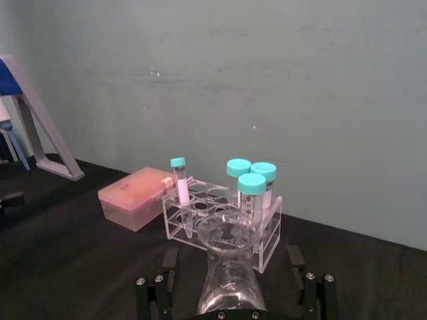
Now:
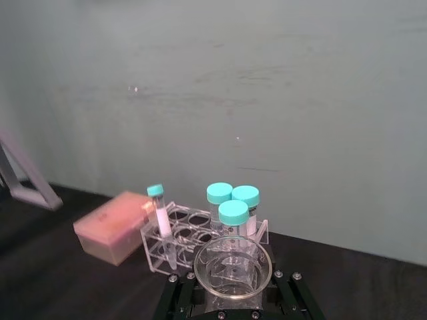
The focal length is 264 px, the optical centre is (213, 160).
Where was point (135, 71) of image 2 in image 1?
[158, 56]
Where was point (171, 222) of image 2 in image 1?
[190, 193]
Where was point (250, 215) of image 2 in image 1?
[267, 188]
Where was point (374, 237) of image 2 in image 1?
[382, 233]
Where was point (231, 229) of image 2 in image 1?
[248, 199]
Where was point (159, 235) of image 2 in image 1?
[179, 204]
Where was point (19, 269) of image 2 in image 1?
[47, 228]
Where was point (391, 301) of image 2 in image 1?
[394, 279]
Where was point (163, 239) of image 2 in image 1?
[183, 208]
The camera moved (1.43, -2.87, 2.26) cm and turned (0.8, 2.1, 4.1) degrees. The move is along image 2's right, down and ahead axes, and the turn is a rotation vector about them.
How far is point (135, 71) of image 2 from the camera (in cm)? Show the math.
Same point in image 1: (158, 56)
Lens distortion: small
With the camera's turn undone = (158, 56) rotated by (-0.8, -2.1, -4.1) degrees = (141, 64)
Parallax in y = 64 - 71 = -7 px, too small to triangulate
Estimated depth ~ 76.3 cm
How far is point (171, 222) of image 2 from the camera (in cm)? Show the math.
Same point in image 1: (190, 193)
Lens distortion: small
With the camera's turn undone = (190, 193) rotated by (-0.8, -2.1, -4.1) degrees = (183, 199)
Parallax in y = 199 - 222 = -23 px
Pixels from centre = 199 - 160 = 39 px
Depth = (focal length * move down - pixels from centre * move ahead) / parallax = (264 * (-2.87) - 39 * 2.26) / (-23) = (-757.68 - 88.14) / (-23) = -845.82 / (-23) = 36.8 cm
